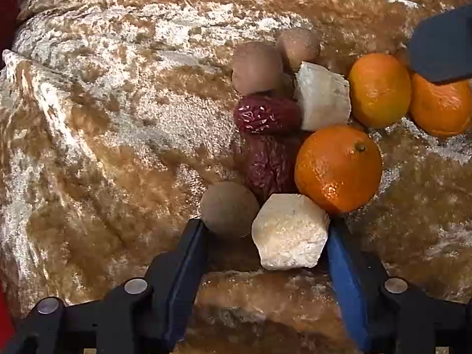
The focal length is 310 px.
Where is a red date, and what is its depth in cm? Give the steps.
Location: (256, 114)
Edge pixels: (233, 114), (301, 114)
Size in pixels = 301 − 233 = 68 px
True size ≈ 2.6 cm
Depth = focal length × true size ÷ size in pixels = 310 × 2.6 ÷ 68 = 11.9 cm
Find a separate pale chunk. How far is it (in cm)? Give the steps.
Location: (290, 228)
Edge pixels: (252, 231), (327, 231)
Size in pixels = 327 − 252 = 75 px
True size ≈ 2.6 cm
Depth = focal length × true size ÷ size in pixels = 310 × 2.6 ÷ 75 = 10.7 cm
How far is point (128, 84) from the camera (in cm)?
13.6
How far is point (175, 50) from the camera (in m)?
0.146
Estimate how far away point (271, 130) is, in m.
0.117
